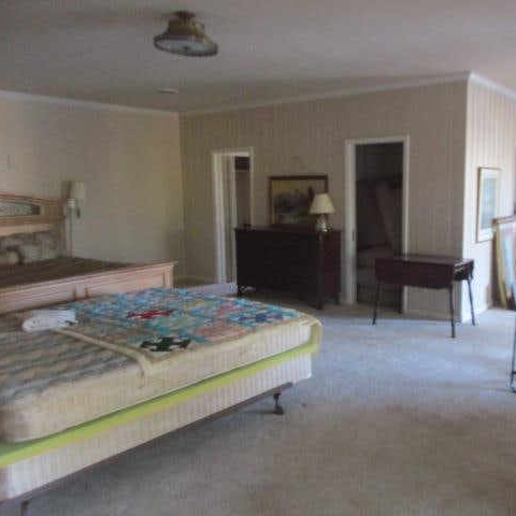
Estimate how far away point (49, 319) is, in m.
3.047
